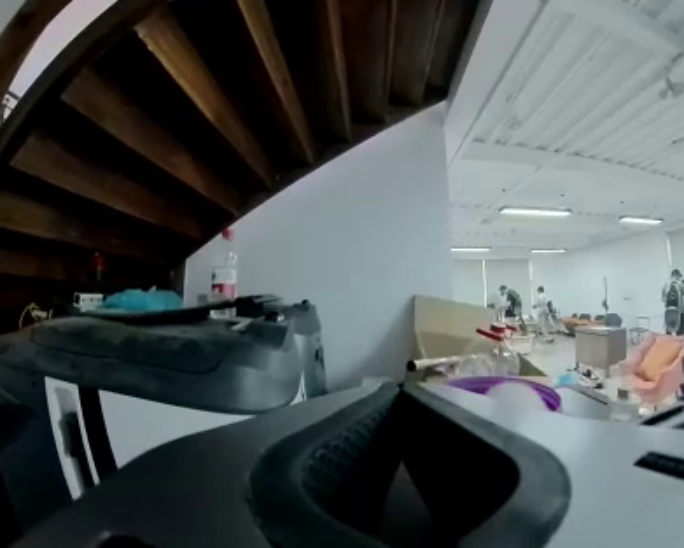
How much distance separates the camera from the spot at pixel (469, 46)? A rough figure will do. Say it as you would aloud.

one hundred two centimetres

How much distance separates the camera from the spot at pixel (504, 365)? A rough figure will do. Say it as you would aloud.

eighty-eight centimetres

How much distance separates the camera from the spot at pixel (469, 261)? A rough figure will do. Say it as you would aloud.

four hundred fifty-eight centimetres

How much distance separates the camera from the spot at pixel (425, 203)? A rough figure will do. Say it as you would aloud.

one hundred sixty-three centimetres

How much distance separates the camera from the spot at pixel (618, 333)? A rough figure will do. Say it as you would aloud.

two hundred sixty-nine centimetres

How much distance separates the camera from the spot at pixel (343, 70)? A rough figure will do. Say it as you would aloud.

one hundred four centimetres

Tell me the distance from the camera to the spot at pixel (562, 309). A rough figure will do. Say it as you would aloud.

four hundred eight centimetres

